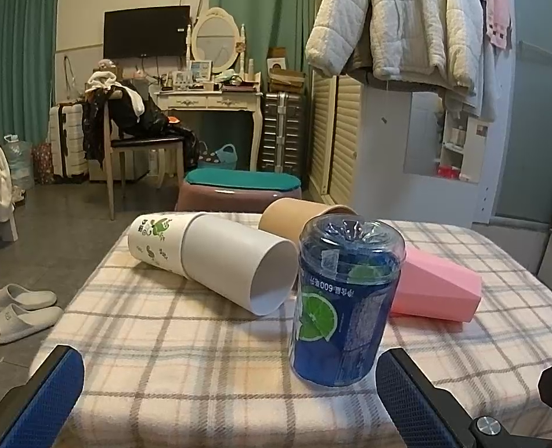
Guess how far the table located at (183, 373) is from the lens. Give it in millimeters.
The table located at (183, 373) is at a depth of 237 millimeters.

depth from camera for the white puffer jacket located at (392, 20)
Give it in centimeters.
From where the picture was taken, the white puffer jacket located at (392, 20) is about 99.9 centimeters away.

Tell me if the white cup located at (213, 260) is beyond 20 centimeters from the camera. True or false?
True.

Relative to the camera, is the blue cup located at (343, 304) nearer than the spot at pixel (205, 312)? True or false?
True.

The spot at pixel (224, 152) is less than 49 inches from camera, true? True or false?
False.

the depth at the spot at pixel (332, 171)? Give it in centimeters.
The distance from the camera to the spot at pixel (332, 171) is 213.4 centimeters.

